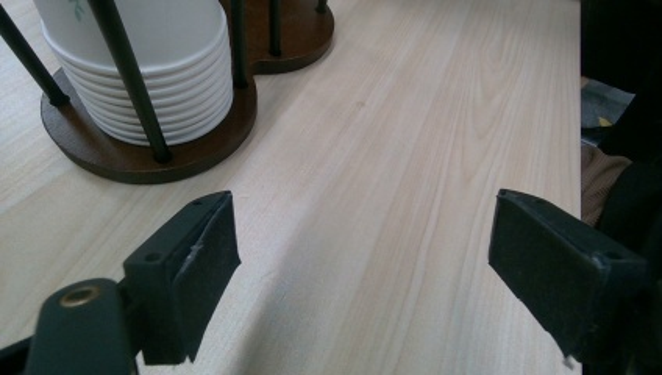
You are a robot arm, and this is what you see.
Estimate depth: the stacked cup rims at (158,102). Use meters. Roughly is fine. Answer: Depth: 0.14 m.
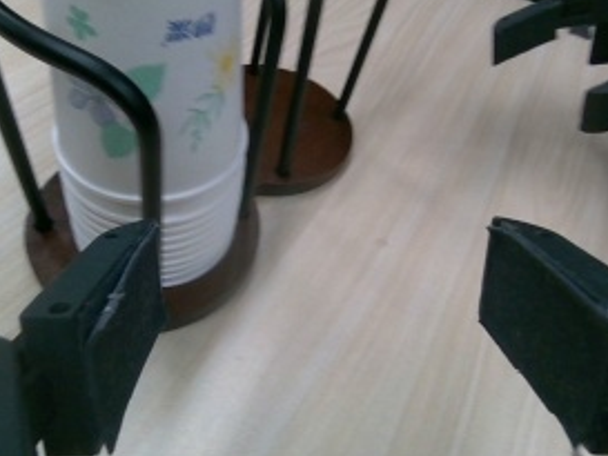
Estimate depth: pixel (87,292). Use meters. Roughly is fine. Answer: Depth: 0.07 m.
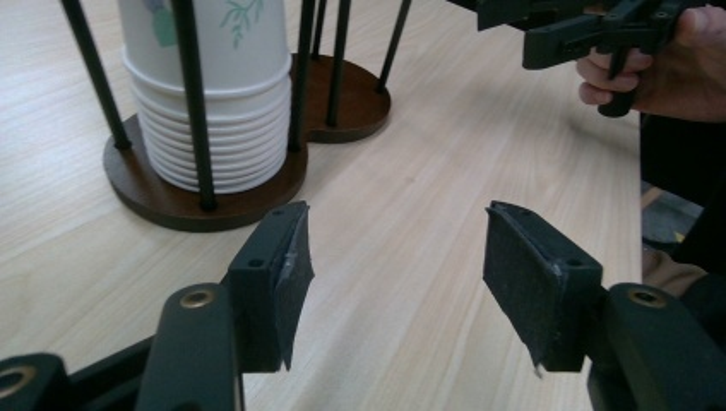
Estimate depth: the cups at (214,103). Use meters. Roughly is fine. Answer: Depth: 0.15 m.
